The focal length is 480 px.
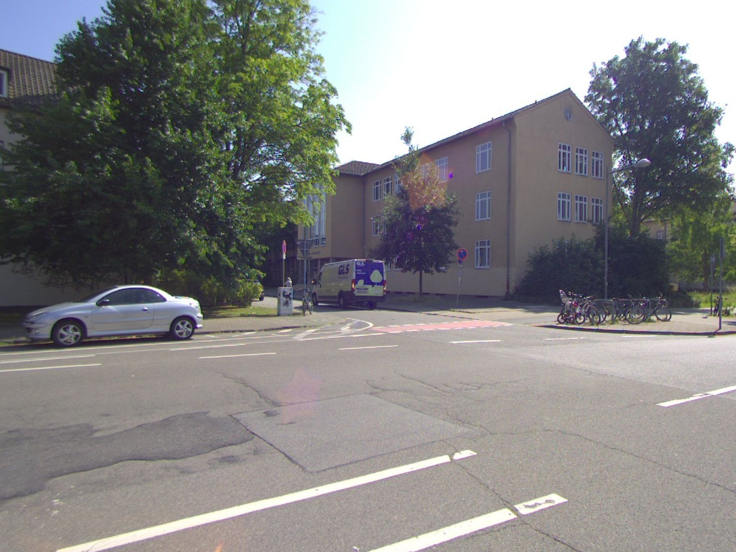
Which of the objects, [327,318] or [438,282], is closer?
[327,318]

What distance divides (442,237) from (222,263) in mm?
17328

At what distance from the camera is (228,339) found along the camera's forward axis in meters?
11.6

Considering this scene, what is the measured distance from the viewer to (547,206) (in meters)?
35.3

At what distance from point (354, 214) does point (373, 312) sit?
3388 centimetres

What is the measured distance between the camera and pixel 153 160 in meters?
15.0

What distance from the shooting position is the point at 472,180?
37.3 m

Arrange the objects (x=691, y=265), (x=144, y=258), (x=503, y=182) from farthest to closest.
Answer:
(x=691, y=265)
(x=503, y=182)
(x=144, y=258)

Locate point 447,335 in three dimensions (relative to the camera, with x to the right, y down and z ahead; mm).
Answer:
(2046, 1476, 12243)

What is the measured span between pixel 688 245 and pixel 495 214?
31.4 m

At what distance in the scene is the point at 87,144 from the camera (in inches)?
595

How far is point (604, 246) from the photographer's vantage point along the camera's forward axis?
30.6 metres

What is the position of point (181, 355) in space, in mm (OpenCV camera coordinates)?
(-3438, 1410, 8957)

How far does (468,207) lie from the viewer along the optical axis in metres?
37.6

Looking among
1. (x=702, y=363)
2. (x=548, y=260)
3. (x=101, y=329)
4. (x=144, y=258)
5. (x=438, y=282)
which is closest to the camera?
(x=702, y=363)

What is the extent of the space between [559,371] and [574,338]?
17.6 feet

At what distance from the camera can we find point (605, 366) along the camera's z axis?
7873 millimetres

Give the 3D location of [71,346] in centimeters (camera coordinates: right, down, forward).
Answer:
(-622, 141, 1030)

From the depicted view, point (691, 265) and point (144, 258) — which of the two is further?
point (691, 265)

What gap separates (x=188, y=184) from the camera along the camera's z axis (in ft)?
50.5

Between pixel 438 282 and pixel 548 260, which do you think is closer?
pixel 548 260

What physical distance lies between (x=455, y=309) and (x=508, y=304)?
13.7 feet

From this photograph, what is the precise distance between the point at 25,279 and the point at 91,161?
7401 millimetres
